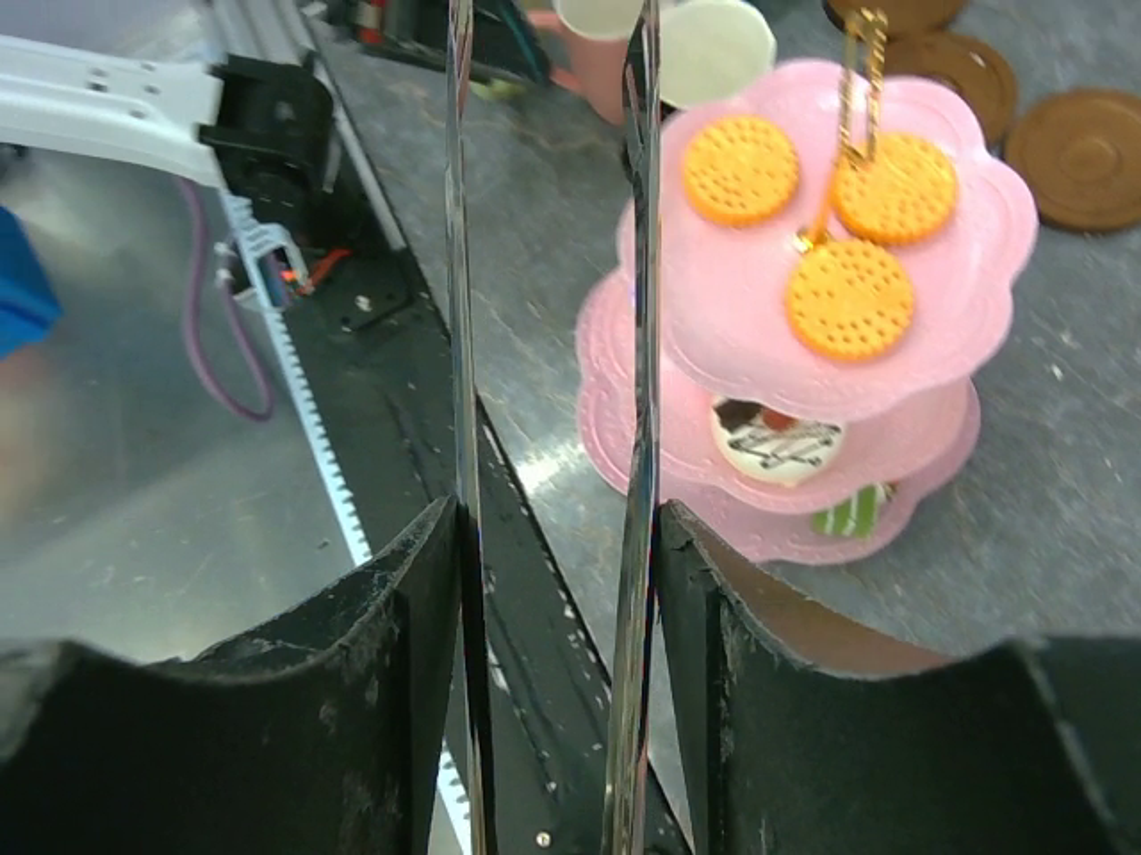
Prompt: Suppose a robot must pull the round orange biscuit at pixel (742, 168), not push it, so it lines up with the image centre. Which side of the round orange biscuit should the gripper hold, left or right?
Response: left

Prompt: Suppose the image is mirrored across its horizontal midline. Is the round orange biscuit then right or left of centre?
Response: right

